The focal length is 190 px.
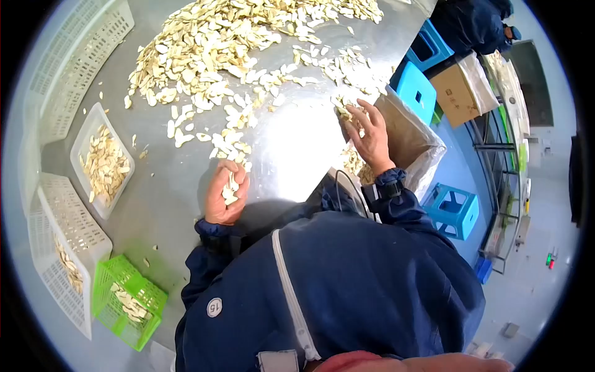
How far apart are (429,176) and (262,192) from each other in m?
0.576

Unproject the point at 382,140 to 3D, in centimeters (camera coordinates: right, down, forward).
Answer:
(20.7, -8.9, 39.6)

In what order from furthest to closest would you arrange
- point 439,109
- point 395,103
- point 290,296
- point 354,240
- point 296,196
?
point 439,109 > point 395,103 > point 296,196 > point 354,240 > point 290,296

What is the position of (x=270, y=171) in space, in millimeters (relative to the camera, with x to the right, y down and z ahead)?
(-47, -17, 407)

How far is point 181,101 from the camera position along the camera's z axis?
0.354m

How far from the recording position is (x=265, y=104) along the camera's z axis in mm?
390

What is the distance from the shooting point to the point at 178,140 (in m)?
0.359

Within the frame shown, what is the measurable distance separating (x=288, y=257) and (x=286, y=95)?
1.088 feet

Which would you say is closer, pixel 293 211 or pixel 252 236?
pixel 252 236

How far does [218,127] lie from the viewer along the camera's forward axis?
0.377 metres

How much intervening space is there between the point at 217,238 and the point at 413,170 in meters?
0.649

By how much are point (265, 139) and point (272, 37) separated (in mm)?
265

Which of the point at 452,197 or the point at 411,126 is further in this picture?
the point at 452,197

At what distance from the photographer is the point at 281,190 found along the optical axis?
0.415m

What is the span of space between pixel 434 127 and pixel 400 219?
162.8 cm

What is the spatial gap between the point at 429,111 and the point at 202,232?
1038mm

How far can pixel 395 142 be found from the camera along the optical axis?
0.775m

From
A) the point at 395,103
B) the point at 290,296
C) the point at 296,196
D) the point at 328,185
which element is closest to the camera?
the point at 290,296

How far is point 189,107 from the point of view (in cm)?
35.6

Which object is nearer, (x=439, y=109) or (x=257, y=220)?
(x=257, y=220)

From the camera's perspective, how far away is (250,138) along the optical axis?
39.0cm

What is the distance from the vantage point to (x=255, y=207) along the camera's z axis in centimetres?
40.6

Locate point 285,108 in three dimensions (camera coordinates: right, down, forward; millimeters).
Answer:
(-15, -155, 399)
